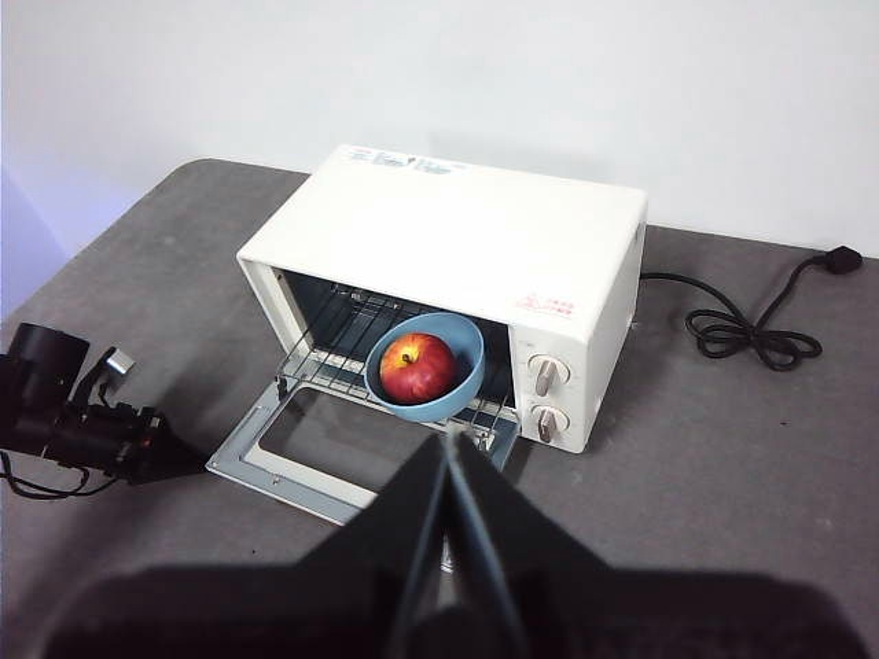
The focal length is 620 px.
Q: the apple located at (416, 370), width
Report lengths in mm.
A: 69 millimeters
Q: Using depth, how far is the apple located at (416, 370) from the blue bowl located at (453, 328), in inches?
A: 2.6 inches
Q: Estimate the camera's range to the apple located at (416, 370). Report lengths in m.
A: 0.570 meters
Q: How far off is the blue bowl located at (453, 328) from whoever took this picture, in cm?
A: 61.0 centimeters
